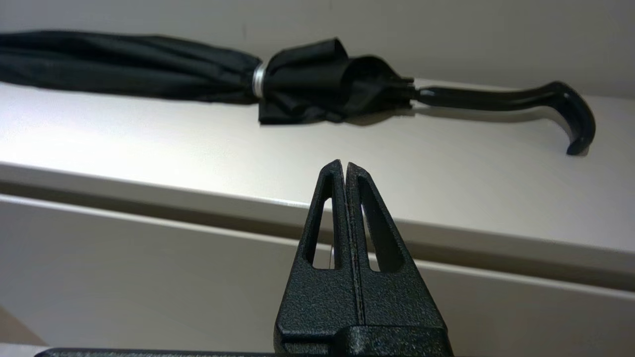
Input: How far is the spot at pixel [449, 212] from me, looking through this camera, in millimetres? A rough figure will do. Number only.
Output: 256
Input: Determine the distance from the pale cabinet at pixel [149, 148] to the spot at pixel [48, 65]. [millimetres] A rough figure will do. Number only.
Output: 221
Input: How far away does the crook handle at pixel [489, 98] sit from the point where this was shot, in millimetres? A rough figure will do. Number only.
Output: 354
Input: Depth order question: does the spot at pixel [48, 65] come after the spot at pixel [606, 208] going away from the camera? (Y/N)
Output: Y
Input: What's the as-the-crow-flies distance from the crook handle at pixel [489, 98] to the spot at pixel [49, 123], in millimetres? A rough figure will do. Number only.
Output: 477
